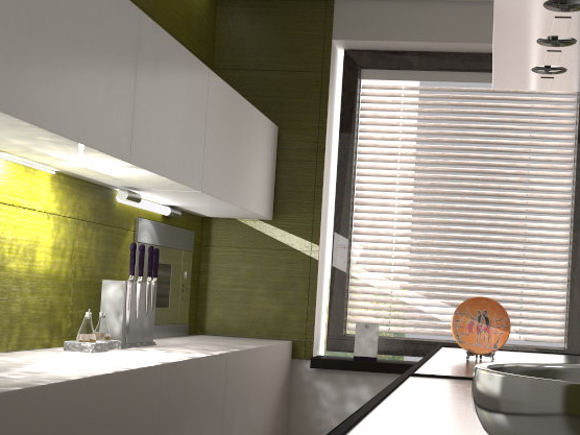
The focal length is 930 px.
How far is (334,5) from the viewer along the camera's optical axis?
171 inches

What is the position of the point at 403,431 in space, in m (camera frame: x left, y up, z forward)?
(-0.14, -0.27, 1.15)

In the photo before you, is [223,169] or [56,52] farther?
[223,169]

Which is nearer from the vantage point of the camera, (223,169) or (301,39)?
(223,169)

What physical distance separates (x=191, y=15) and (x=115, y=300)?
1532 millimetres

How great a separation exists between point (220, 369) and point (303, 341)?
1154 mm

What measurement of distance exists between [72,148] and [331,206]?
2.21 metres

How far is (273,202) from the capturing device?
14.1 feet

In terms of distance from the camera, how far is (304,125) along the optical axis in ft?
14.1

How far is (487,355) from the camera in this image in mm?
2763

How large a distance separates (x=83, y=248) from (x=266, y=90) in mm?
1515

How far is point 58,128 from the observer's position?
7.25ft

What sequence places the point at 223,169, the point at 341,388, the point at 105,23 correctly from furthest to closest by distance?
the point at 341,388 → the point at 223,169 → the point at 105,23

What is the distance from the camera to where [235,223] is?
4333 millimetres

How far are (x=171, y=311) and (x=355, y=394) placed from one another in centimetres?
91

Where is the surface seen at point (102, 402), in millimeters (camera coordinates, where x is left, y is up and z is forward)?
(433, -430, 2178)

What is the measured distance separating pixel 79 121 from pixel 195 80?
0.88m

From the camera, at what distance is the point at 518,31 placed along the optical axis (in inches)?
90.8

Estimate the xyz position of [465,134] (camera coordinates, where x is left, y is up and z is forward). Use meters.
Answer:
(-0.83, 0.40, 4.34)

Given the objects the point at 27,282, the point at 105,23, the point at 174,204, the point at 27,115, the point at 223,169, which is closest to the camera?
the point at 27,115

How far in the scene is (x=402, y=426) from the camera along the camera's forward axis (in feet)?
3.93

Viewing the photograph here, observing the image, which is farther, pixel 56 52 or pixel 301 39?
pixel 301 39

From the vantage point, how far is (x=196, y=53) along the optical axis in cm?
419
